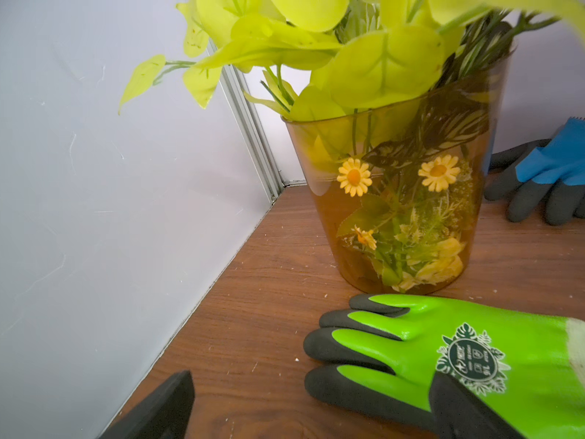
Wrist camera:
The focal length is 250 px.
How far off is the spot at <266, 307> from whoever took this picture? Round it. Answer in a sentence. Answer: It's about 11 in away.
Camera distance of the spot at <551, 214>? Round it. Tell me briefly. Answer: Around 9 in.
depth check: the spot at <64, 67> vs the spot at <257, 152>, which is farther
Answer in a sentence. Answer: It's the spot at <257, 152>.
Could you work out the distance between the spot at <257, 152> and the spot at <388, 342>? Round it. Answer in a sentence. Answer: It's about 17 in.
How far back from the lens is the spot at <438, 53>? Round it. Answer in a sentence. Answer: It's about 3 in away.
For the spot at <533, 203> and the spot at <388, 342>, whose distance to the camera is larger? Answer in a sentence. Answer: My answer is the spot at <533, 203>.
